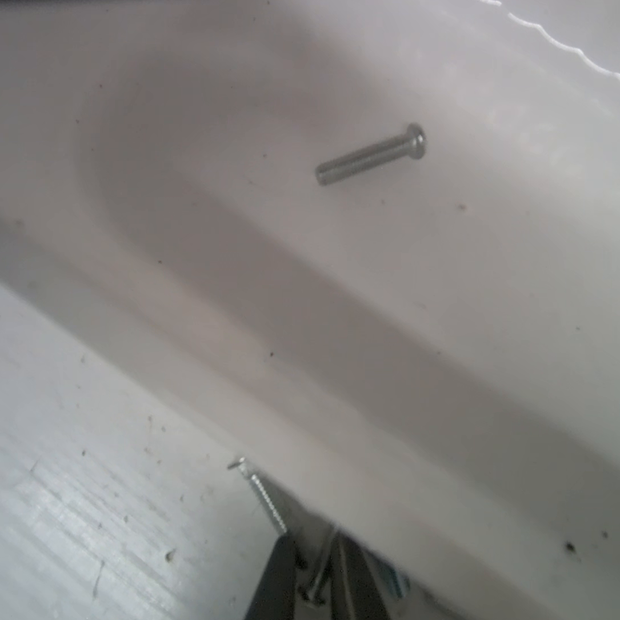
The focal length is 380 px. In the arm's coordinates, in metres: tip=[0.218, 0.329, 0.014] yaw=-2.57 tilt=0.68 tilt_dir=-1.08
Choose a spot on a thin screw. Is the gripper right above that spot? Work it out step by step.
Thin screw: at (239, 463)
Going straight down, the gripper lands at: (310, 548)
Offset right in the image ≈ -0.019 m
Offset up in the image ≈ 0.020 m
Image right, in the arm's axes = (cos(yaw), sin(yaw)) = (cos(-2.57), sin(-2.57)) = (-0.841, -0.541)
Image up, in the arm's axes = (-sin(yaw), cos(yaw)) = (0.541, -0.841)
Move = offset right * image right + offset up * image up = -0.019 * (-0.841, -0.541) + 0.020 * (0.541, -0.841) = (0.027, -0.007) m
New position = tip + move = (0.218, 0.329) + (0.027, -0.007) = (0.245, 0.322) m
Distance to move = sqrt(0.027^2 + (-0.007)^2) = 0.028 m
Lined up (within 0.02 m)? 0.028 >= 0.02, so no
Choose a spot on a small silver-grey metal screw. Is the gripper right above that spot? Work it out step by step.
Small silver-grey metal screw: at (407, 144)
Going straight down, the gripper lands at: (310, 548)
Offset right in the image ≈ 0.030 m
Offset up in the image ≈ 0.111 m
Image right, in the arm's axes = (cos(yaw), sin(yaw)) = (cos(-2.57), sin(-2.57)) = (-0.841, -0.541)
Image up, in the arm's axes = (-sin(yaw), cos(yaw)) = (0.541, -0.841)
Move = offset right * image right + offset up * image up = 0.030 * (-0.841, -0.541) + 0.111 * (0.541, -0.841) = (0.035, -0.110) m
New position = tip + move = (0.218, 0.329) + (0.035, -0.110) = (0.253, 0.219) m
Distance to move = sqrt(0.035^2 + (-0.110)^2) = 0.115 m
Lined up (within 0.02 m)? 0.115 >= 0.02, so no
